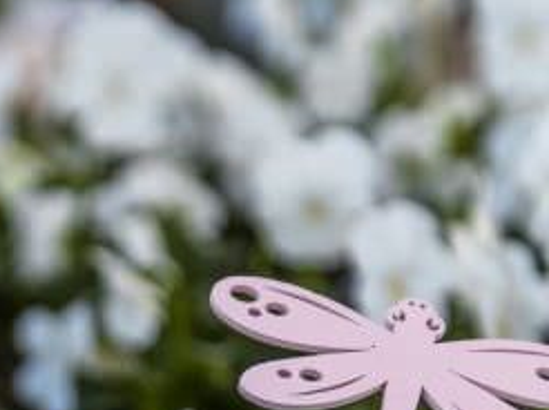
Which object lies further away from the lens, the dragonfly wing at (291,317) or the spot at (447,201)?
the spot at (447,201)

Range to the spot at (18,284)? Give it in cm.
105.1 cm

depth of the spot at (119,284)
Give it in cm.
96.0 cm

